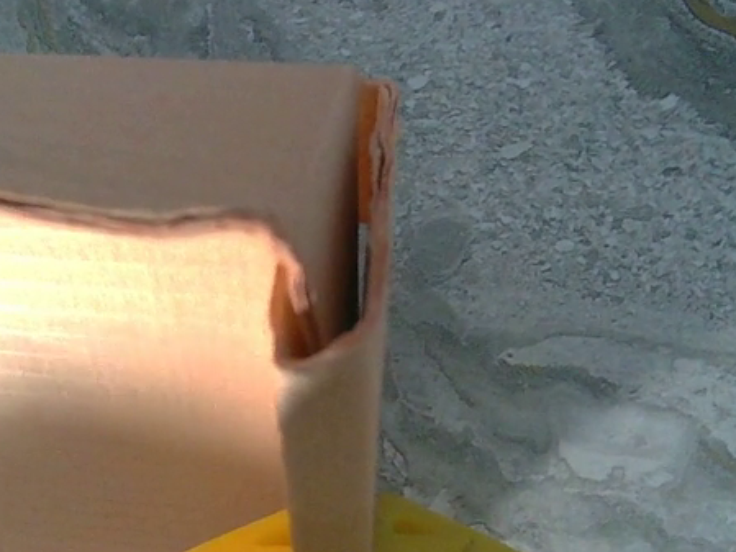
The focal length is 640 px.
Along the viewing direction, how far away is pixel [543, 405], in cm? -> Approx. 12.2 cm.
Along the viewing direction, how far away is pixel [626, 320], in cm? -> Approx. 12.2 cm.
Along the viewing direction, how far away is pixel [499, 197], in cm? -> Approx. 12.4 cm.
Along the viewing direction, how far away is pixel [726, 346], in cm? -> Approx. 12.1 cm.
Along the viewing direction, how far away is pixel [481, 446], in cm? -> Approx. 12.2 cm.
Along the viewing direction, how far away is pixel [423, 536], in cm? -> Approx. 7.8 cm.
